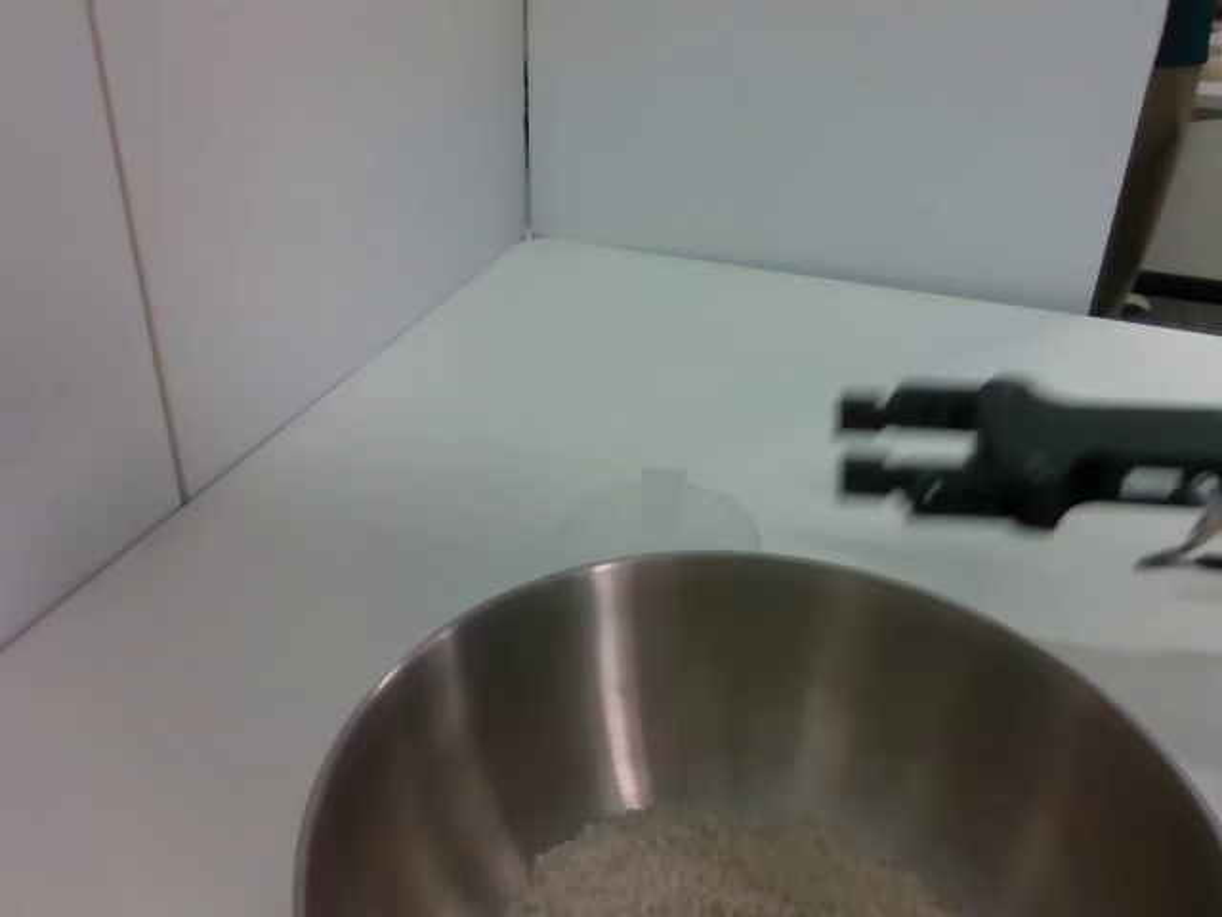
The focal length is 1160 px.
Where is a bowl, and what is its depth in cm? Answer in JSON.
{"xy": [766, 707], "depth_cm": 39.1}
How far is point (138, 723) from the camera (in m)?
0.432
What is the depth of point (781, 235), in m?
0.808
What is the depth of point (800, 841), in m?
0.381
